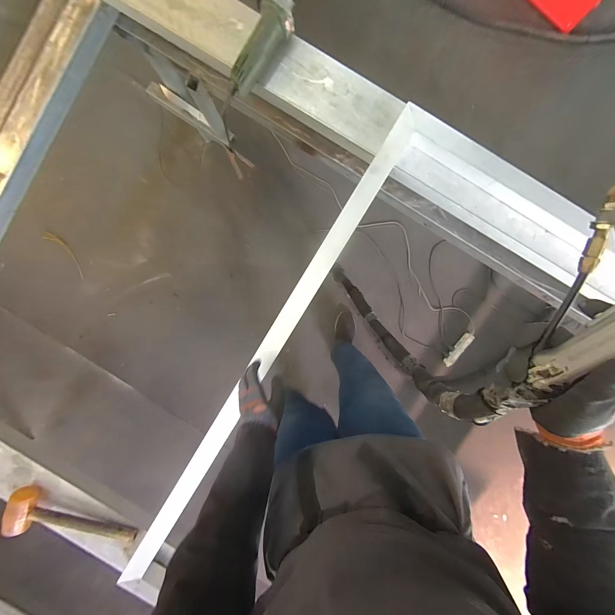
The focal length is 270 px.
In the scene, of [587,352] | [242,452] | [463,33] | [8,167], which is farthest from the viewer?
[463,33]

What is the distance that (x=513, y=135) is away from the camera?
1.303 meters

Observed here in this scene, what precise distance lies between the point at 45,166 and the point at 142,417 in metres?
1.263

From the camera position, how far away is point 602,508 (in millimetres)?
277

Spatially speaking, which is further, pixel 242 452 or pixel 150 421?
pixel 150 421

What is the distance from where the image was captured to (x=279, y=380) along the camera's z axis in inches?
21.78

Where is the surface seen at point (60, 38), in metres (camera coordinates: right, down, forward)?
(-0.673, -0.734, 0.727)

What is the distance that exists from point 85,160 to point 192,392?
4.054 ft

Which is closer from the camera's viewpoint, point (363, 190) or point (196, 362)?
point (363, 190)

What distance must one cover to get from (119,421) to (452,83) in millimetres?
2324

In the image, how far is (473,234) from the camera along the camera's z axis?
0.809 m

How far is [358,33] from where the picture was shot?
1268 millimetres

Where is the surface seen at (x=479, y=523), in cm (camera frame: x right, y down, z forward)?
(90.2, 113.1, 139.4)

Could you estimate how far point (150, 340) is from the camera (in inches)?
54.06

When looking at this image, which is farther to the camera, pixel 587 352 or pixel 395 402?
pixel 395 402

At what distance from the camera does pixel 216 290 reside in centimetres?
135.9

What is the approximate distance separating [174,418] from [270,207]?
1.138 metres

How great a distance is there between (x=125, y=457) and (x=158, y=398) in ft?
1.042

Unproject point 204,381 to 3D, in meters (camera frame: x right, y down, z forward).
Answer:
(-0.521, 0.373, 1.344)

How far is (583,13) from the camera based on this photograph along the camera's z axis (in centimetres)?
109.6

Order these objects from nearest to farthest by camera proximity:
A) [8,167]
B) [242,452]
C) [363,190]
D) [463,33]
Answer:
[242,452], [363,190], [8,167], [463,33]

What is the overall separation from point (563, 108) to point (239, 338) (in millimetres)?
1860

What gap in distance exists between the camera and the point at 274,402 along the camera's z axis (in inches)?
20.50
